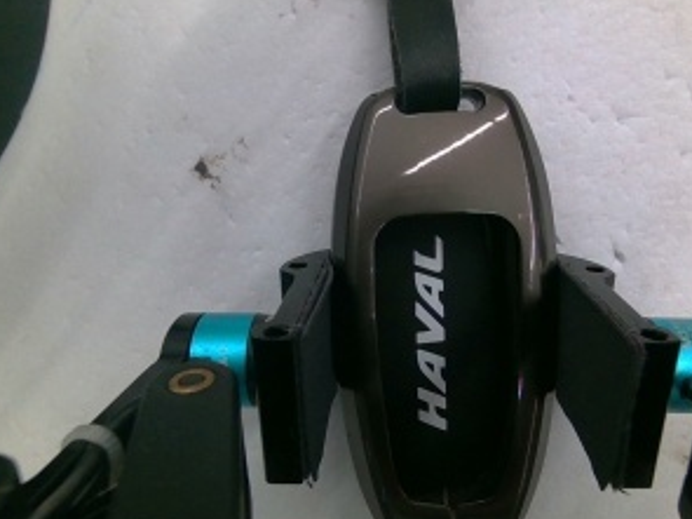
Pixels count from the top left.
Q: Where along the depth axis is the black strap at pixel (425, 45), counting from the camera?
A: 82 mm from the camera.
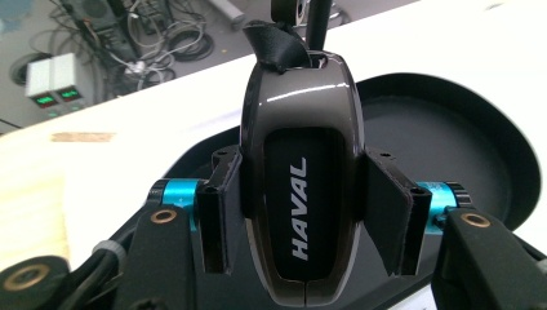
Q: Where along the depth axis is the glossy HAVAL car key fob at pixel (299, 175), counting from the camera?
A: 83 mm from the camera.
